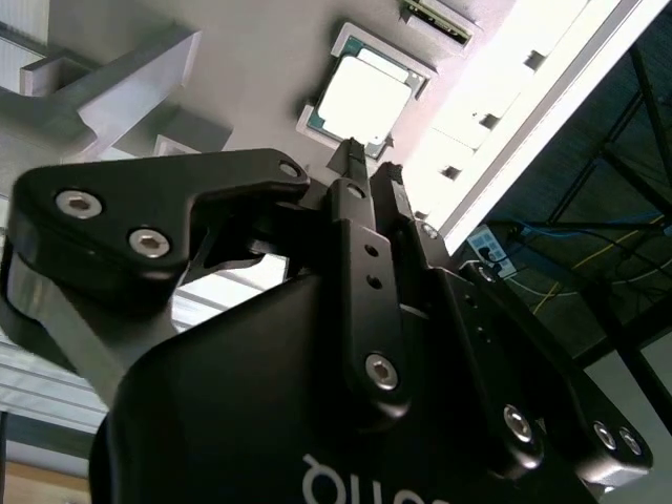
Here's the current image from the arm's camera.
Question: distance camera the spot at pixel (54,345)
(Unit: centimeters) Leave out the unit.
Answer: 8

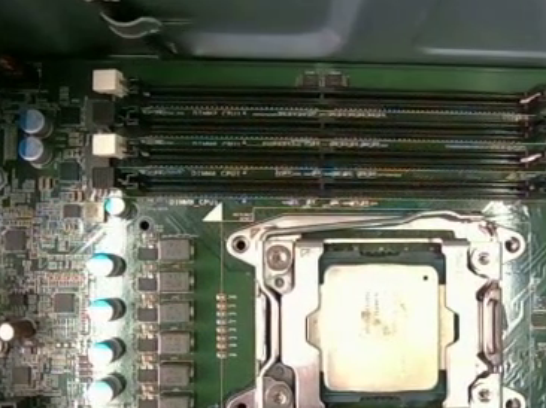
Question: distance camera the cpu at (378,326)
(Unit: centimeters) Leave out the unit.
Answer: 19

